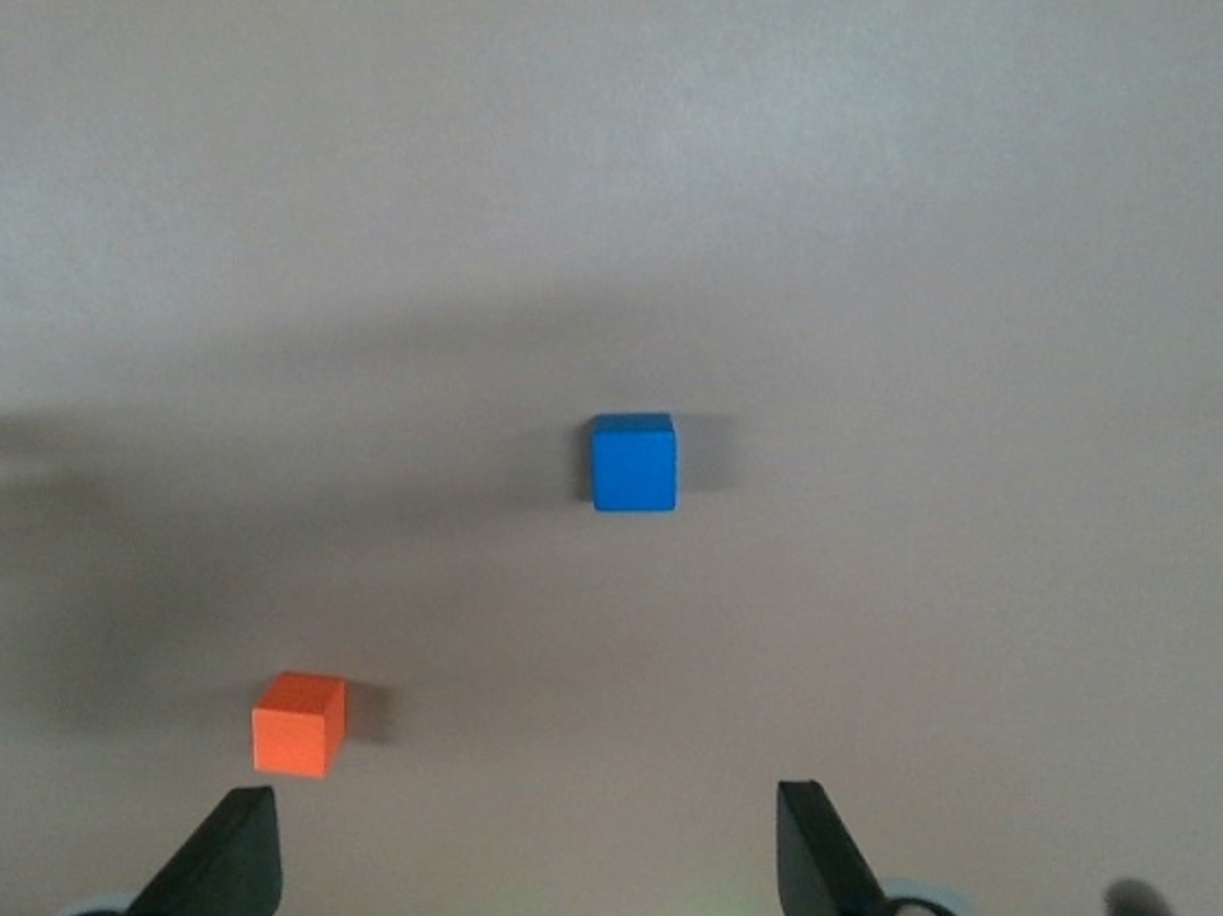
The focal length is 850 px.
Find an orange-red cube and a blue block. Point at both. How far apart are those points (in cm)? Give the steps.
Orange-red cube: at (299, 719), depth ≈ 56.9 cm
Blue block: at (634, 445), depth ≈ 50.0 cm
Gap across the image ≈ 28.6 cm
Depth gap = 56.9 − 50.0 = 6.9 cm
Total distance = √(gap across the image² + depth gap²) = √(28.6² + 6.9²) = 29.4 cm
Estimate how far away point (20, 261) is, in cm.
52.8
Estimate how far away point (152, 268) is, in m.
0.526
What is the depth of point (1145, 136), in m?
0.475
